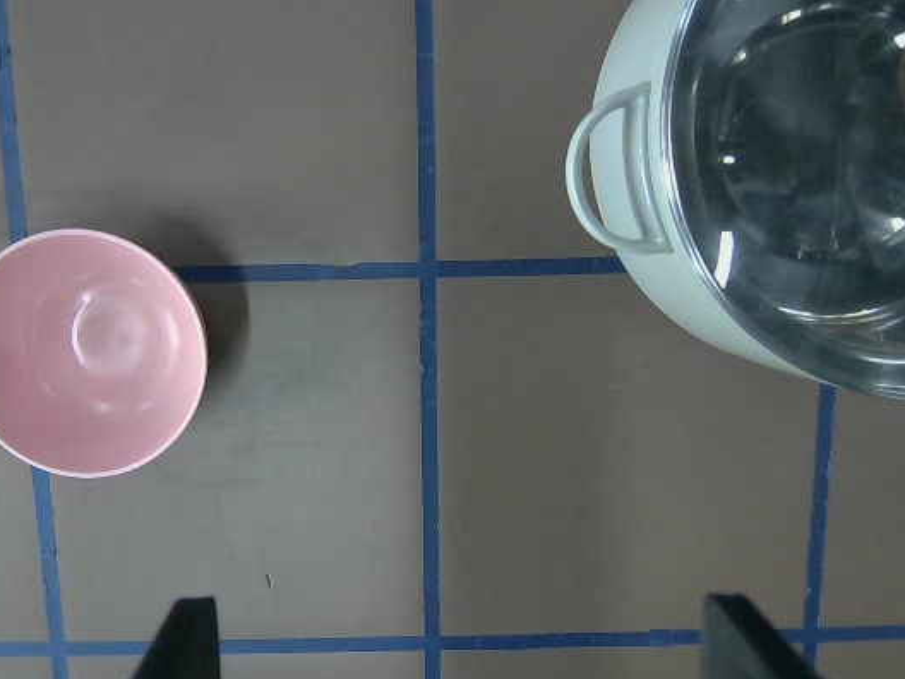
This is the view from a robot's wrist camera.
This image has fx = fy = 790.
TCP advance needed to reach the pot at 760,126 = 262 millimetres
the pot at 760,126 horizontal side vs hand = Right
jaw tip to the bowl at 77,335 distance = 371 millimetres
wrist-cam vertical offset from the gripper's centerline to the pot at 760,126 = 136 millimetres up
